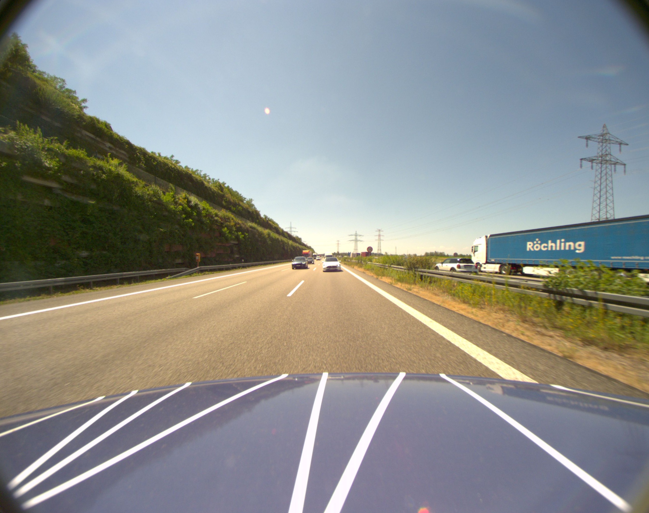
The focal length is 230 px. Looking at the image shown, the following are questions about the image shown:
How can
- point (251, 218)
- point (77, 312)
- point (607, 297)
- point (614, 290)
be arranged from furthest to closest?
point (251, 218) > point (77, 312) > point (607, 297) > point (614, 290)

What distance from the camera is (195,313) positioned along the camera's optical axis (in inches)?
277

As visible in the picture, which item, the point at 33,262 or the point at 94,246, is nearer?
the point at 33,262

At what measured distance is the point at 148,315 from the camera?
7.01m

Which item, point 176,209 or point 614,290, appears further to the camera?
point 176,209

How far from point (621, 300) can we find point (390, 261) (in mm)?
13999

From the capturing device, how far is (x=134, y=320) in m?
6.35

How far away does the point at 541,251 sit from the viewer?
17905mm

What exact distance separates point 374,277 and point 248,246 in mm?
34550

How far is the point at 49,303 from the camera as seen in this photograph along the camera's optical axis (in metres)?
9.29

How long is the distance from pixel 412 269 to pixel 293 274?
11.2 metres

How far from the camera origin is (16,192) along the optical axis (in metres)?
12.0

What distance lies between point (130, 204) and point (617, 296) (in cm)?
2673

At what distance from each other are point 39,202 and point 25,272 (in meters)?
4.43

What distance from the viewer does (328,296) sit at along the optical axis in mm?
9406

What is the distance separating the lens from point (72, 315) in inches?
280

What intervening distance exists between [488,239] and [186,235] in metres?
33.0

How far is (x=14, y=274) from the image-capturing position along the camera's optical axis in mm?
11049

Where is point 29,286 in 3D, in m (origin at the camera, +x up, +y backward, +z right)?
(-1.16, -9.61, -12.49)

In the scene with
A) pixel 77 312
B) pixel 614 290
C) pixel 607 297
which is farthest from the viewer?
pixel 77 312

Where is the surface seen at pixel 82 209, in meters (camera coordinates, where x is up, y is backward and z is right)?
(3.24, -15.03, -16.08)

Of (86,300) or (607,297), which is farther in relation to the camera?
(86,300)

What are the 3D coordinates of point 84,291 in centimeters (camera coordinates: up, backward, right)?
(-178, -1232, -1303)
